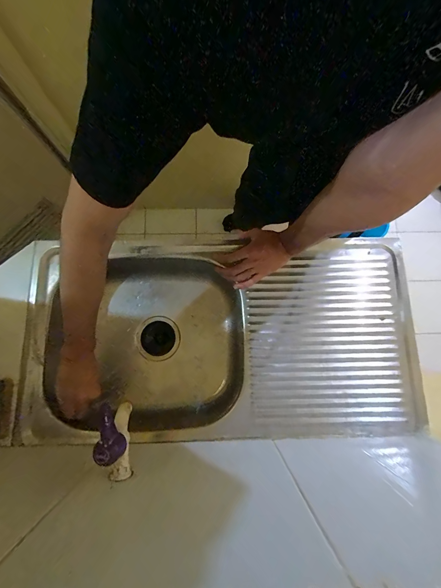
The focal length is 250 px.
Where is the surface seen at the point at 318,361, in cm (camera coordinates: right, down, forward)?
(20.2, 13.9, 52.2)

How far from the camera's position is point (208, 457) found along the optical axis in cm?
45.0

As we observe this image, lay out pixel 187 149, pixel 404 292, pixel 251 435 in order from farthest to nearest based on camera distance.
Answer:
pixel 404 292, pixel 251 435, pixel 187 149

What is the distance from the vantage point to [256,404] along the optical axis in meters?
0.498

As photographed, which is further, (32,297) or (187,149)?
(32,297)

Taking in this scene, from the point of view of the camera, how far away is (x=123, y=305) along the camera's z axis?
62.7cm

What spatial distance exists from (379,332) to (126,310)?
573 millimetres

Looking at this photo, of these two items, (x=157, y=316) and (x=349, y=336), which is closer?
(x=349, y=336)

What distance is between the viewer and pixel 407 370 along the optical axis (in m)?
0.507

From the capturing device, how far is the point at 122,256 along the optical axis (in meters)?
0.544

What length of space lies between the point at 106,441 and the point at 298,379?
360 millimetres

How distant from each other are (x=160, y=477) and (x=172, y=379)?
20.3 cm

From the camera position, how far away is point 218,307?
636mm

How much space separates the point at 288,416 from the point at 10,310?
59.1 cm

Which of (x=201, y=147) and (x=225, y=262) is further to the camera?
(x=225, y=262)

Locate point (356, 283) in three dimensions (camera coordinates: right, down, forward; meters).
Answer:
(0.297, -0.022, 0.555)

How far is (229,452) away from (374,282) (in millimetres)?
455

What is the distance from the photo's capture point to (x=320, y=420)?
500mm

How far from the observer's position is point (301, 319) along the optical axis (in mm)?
539

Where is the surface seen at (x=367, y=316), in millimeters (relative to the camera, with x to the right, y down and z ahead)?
(313, 47, 539)

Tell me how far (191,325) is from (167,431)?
0.776ft

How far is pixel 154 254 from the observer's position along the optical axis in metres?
0.553

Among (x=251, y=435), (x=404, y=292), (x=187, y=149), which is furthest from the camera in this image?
(x=404, y=292)
